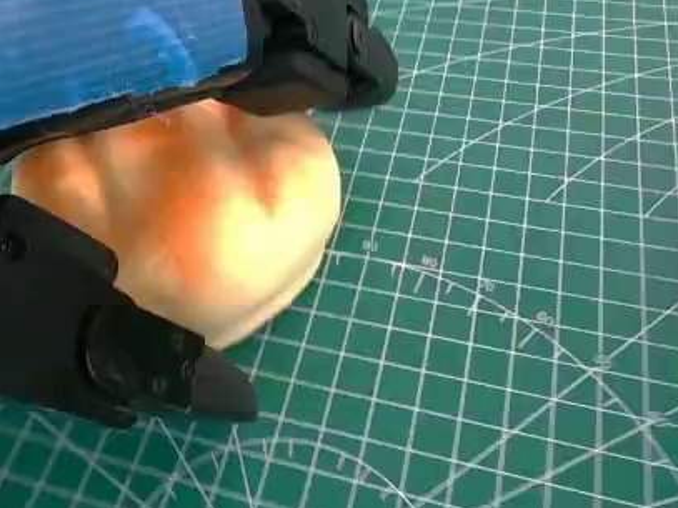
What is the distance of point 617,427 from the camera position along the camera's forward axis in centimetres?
15.1

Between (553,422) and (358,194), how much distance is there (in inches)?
3.18

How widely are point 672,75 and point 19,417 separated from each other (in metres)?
0.219

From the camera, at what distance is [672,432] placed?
0.150 metres

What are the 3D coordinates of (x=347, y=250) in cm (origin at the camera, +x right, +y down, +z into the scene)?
(0.2, -0.1, 18.1)

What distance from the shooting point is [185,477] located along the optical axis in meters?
0.143

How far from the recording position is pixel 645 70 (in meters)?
0.222

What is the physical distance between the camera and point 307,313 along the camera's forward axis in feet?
0.552

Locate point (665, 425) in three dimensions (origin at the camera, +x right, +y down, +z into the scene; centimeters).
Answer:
(7.1, 3.8, 15.1)

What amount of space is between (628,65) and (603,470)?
0.456 ft

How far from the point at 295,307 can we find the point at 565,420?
6.8cm

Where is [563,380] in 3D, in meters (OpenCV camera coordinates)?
(0.051, 0.029, 0.157)

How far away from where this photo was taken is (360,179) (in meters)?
0.197

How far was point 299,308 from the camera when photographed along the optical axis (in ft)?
0.556

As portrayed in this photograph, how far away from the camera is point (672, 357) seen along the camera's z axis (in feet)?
0.528

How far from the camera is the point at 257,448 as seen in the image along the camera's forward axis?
14.7 cm
